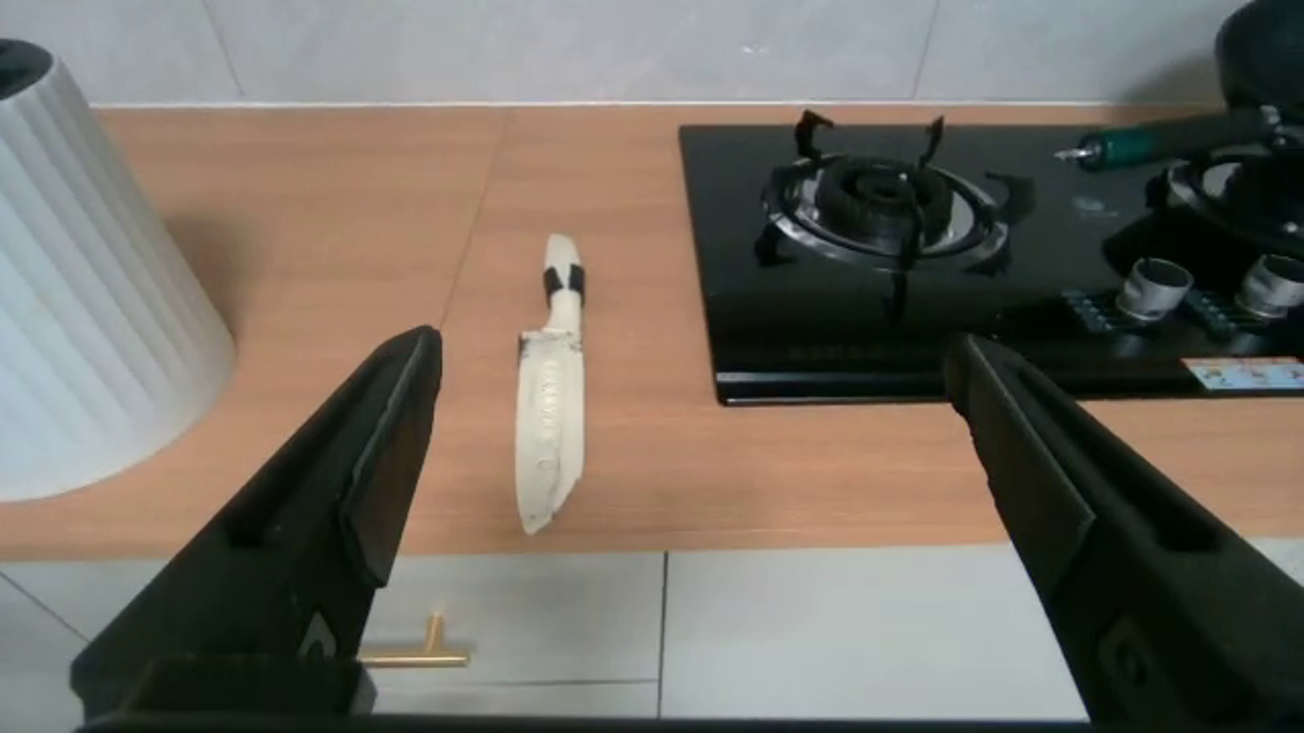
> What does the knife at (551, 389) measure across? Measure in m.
~0.041 meters
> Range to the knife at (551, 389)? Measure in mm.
~416 millimeters
